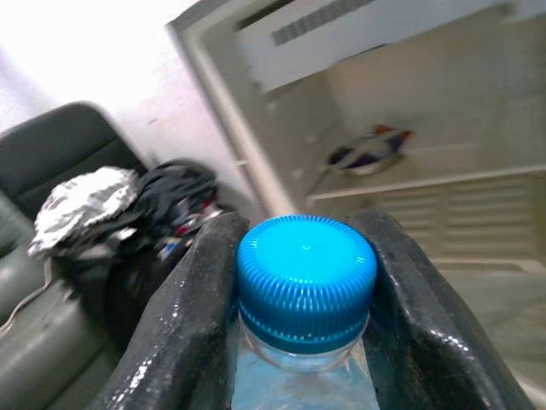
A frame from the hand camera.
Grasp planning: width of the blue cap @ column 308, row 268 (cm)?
3 centimetres
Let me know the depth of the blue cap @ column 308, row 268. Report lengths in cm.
7 centimetres
